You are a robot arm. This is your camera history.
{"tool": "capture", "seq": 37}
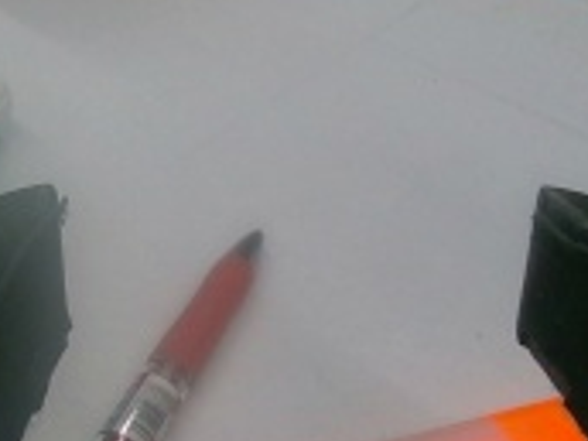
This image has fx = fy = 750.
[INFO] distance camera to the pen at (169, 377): 6 in
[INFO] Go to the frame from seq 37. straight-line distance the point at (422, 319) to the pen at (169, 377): 3 in
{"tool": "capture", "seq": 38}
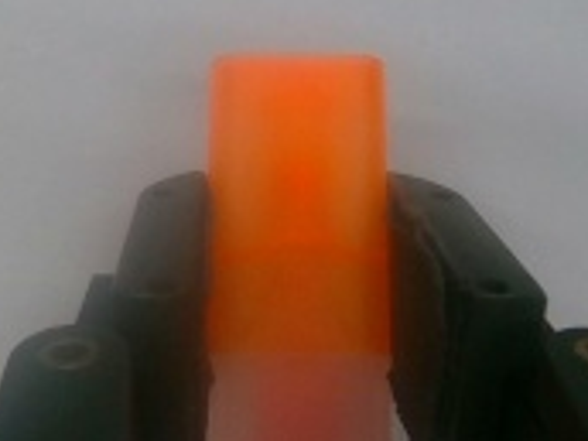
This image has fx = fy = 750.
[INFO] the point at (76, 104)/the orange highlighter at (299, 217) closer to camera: the orange highlighter at (299, 217)
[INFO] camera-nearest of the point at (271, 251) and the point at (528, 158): the point at (271, 251)
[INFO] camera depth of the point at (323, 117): 4 in
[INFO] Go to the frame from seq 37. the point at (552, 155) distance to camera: 11 in
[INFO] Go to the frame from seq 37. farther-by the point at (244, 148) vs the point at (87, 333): 3 in
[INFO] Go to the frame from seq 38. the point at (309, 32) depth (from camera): 6 in
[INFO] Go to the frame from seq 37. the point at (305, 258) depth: 8 in
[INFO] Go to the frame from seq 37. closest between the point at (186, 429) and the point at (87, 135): the point at (186, 429)
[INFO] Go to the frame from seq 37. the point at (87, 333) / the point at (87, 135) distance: 3 in
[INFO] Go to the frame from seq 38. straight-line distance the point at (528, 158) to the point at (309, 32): 2 in
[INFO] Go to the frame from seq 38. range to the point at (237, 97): 4 in
